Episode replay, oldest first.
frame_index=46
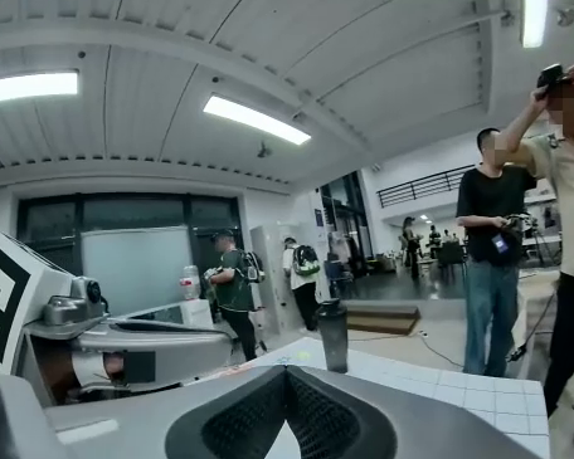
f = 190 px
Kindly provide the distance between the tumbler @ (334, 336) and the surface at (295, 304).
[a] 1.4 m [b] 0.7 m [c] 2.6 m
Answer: c
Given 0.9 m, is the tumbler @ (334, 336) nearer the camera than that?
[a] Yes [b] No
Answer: a
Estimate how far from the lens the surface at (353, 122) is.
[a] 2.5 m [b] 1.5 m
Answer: a
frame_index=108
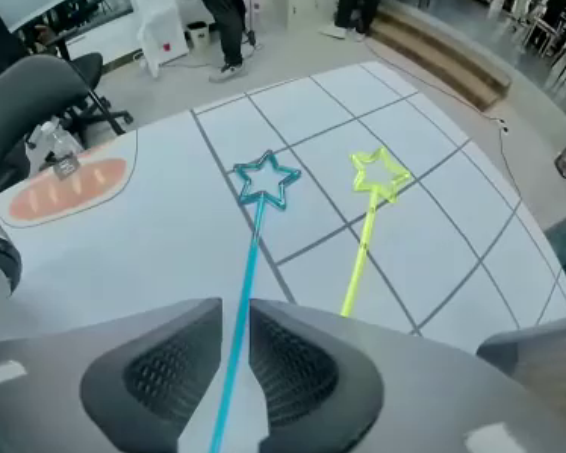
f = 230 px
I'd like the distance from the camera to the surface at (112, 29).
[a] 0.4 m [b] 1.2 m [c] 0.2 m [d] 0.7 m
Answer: b
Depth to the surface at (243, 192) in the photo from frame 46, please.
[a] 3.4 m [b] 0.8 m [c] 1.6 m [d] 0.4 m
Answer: a
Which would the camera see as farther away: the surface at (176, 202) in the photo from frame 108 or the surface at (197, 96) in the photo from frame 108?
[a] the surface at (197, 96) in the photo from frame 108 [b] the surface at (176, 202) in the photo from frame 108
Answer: a
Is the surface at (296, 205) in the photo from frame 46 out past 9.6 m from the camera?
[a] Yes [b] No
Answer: b
